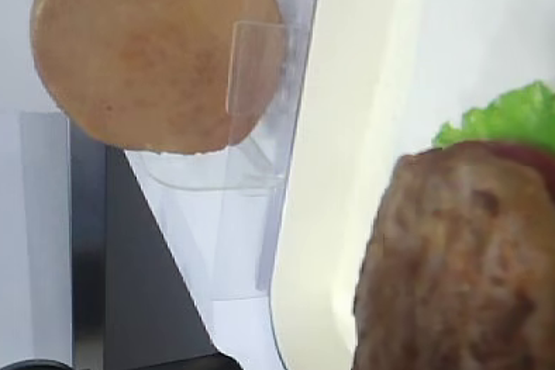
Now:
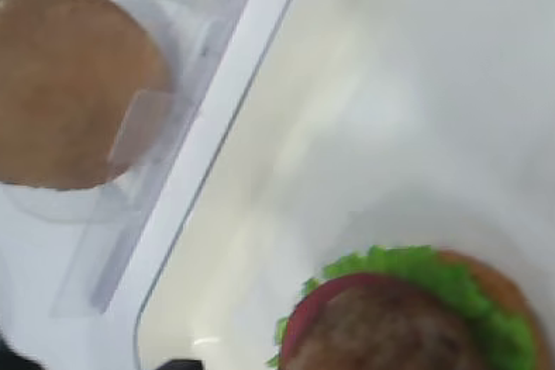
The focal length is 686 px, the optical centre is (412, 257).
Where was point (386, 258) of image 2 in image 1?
[485, 118]
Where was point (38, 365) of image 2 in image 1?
[236, 362]
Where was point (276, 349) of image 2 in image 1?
hidden
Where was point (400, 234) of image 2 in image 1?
hidden
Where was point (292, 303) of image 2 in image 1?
hidden
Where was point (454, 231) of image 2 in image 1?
out of view
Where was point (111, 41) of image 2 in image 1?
out of view
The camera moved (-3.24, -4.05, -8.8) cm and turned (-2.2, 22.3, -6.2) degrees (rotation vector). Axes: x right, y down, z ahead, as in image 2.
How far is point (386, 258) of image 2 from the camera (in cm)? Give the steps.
Same point in image 1: (485, 118)
Lens distortion: small
Without the rotation = (485, 118) rotated by (2.2, -22.3, 6.2) degrees = (229, 79)
Shift in y = 79 - 258 = -179 px
Pixels from centre = 79 - 257 = -178 px
Depth = (focal length · move down - pixels from centre · move ahead) / shift = (686 · (-4.05) - (-178) · (-8.8)) / (-179) = (-2778.3 - 1566.4) / (-179) = -4344.7 / (-179) = 24.3 cm
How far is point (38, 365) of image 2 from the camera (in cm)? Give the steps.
Same point in image 1: (236, 362)
Lens distortion: small
Without the rotation = (236, 362) rotated by (2.2, -22.3, 6.2) degrees = (-109, 314)
Shift in x = -109 - 38 = -147 px
Pixels from centre = -109 - 412 = -521 px
Depth = (focal length · move right - pixels from centre · move ahead) / shift = (686 · (-3.24) - (-521) · (-8.8)) / (-147) = (-2222.64 - 4584.8) / (-147) = -6807.44 / (-147) = 46.3 cm
